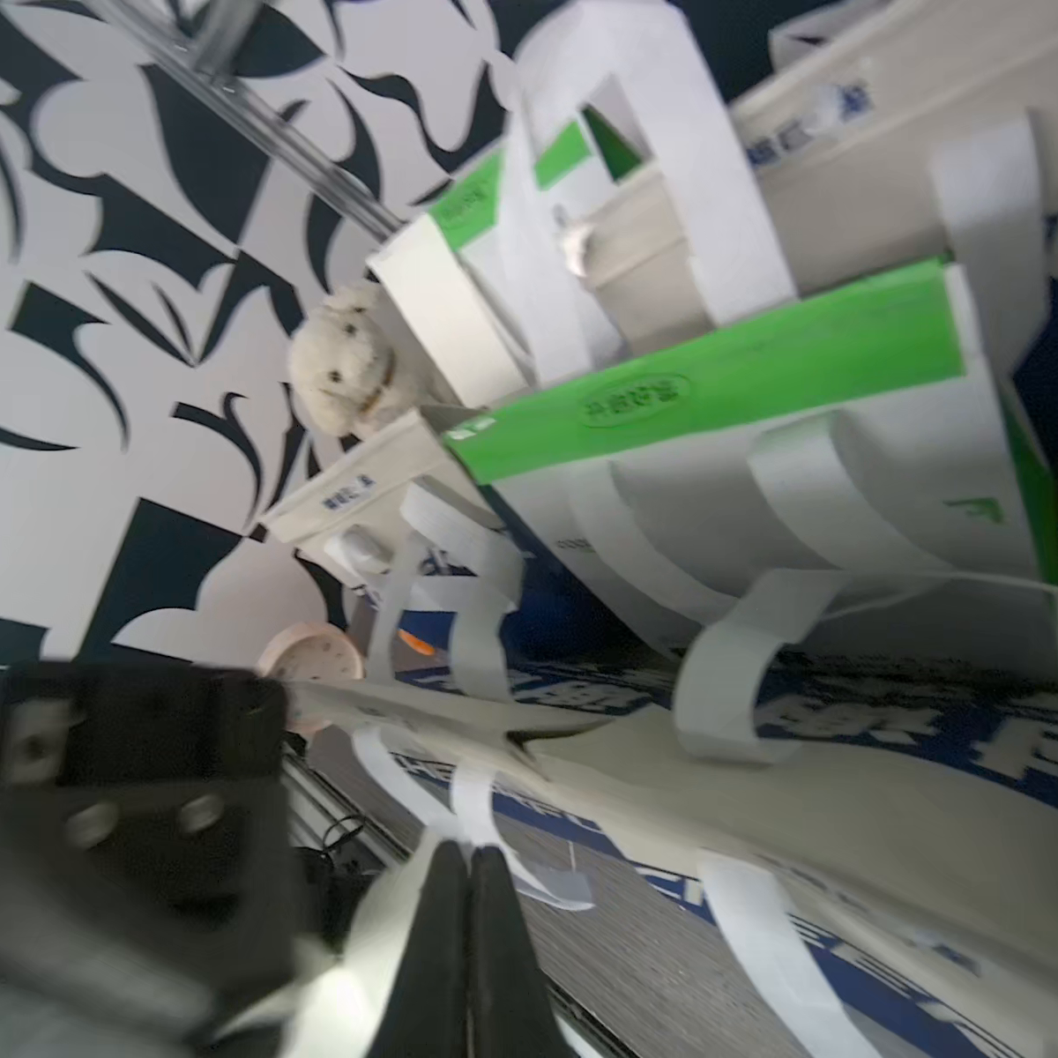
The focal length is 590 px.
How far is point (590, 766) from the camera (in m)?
0.189
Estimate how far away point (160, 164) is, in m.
0.710
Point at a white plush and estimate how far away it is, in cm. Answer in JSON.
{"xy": [358, 380], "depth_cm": 67.4}
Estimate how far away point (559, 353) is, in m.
0.264
